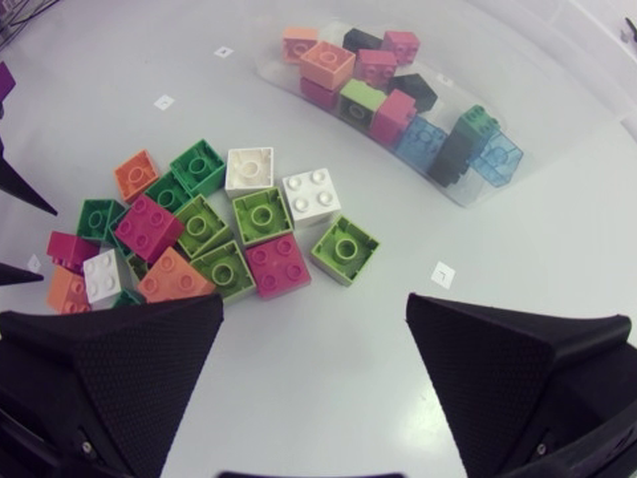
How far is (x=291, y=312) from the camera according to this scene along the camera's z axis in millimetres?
190

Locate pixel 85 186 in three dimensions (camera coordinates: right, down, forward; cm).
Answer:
(-20.7, -4.4, 20.7)

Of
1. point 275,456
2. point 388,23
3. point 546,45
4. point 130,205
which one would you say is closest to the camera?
point 388,23

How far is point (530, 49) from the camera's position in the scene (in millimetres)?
345

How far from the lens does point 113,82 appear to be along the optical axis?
0.245 metres

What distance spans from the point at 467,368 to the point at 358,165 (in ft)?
0.598

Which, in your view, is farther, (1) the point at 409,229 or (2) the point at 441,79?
(1) the point at 409,229

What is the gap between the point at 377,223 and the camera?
0.211 metres

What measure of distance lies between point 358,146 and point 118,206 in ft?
0.623

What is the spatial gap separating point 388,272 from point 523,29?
0.493m

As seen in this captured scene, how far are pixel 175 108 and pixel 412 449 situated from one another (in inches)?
13.16

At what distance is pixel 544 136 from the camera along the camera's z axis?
0.370ft

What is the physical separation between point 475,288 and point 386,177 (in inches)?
4.27

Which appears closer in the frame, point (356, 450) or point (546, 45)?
point (356, 450)

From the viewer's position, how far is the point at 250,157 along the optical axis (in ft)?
0.655

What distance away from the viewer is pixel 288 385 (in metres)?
0.176

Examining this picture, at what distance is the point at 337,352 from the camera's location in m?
0.184

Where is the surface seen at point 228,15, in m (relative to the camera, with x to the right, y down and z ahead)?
(-0.111, -0.272, 0.283)

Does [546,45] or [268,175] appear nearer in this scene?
[268,175]

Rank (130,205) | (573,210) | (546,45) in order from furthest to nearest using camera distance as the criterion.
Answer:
(546,45), (573,210), (130,205)

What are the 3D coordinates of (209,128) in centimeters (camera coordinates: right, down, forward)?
(-9.2, -9.2, 22.8)

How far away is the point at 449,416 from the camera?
72 millimetres

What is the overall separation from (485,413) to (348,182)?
0.606 ft
